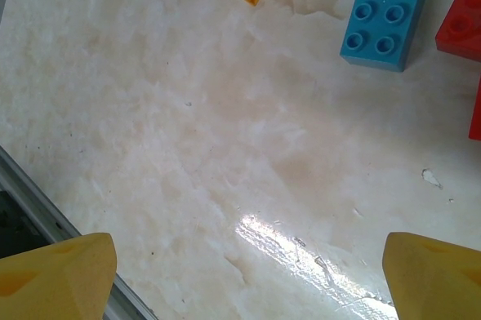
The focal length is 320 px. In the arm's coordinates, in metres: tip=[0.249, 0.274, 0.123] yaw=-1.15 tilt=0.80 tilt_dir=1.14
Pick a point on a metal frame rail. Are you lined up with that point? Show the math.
Metal frame rail: pixel (35, 197)
Where the gripper would land if lowered straight down: (357, 207)
Gap right in the picture ≈ -0.398 m
Gap up in the picture ≈ -0.013 m (measured parallel to the ground, though from here the point appears above the landing spot)
Picture right, in the arm's axes = (cos(yaw), sin(yaw)) = (cos(-1.15), sin(-1.15)) = (0.408, -0.913)
Picture up, in the arm's axes = (-sin(yaw), cos(yaw)) = (0.913, 0.408)
Move = gap right * picture right + gap up * picture up = -0.398 * (0.408, -0.913) + (-0.013) * (0.913, 0.408) = (-0.174, 0.358) m
Target = tip + move = (0.249, 0.274) + (-0.174, 0.358) = (0.075, 0.632) m
Length of the move = sqrt((-0.174)^2 + 0.358^2) = 0.398 m
Lined up (within 0.02 m)? 0.398 >= 0.02, so no
